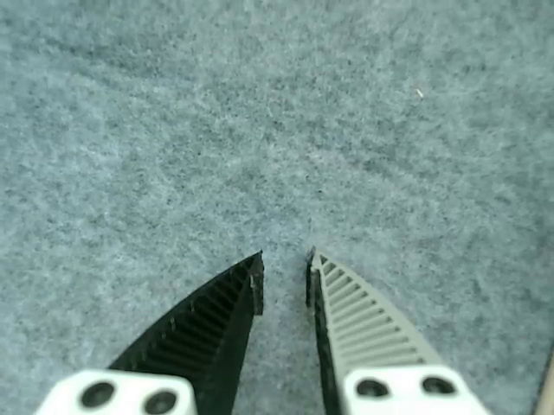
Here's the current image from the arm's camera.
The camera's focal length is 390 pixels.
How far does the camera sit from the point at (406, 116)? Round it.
12 cm.
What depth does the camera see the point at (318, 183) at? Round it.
12 cm.
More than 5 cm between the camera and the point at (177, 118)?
Yes.
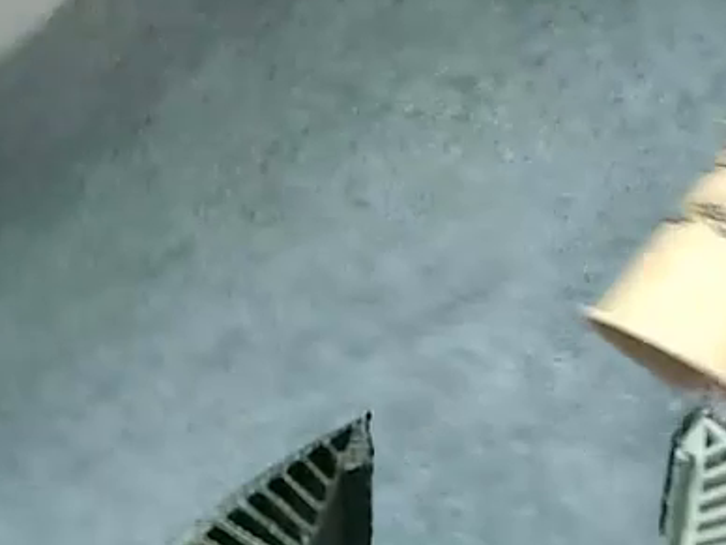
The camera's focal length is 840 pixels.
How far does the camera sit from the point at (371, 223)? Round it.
31 cm.
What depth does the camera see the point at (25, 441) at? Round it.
41 cm.
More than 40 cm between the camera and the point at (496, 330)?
No.
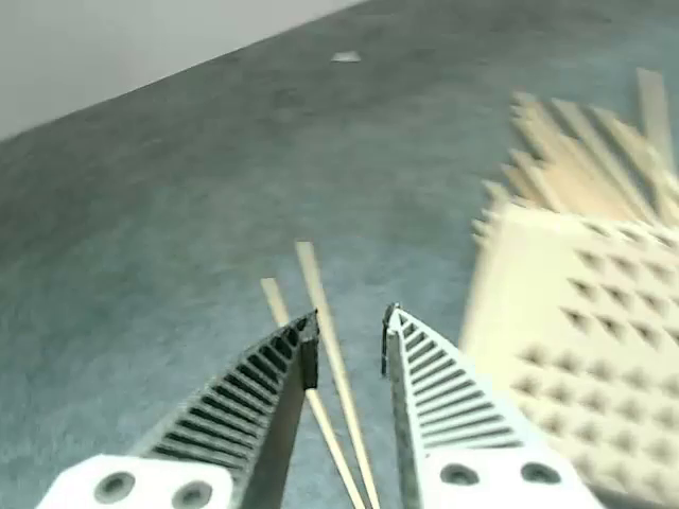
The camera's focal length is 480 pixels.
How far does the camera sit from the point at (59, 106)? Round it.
41 cm.
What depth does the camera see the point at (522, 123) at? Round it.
34 cm.
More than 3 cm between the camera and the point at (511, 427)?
Yes.
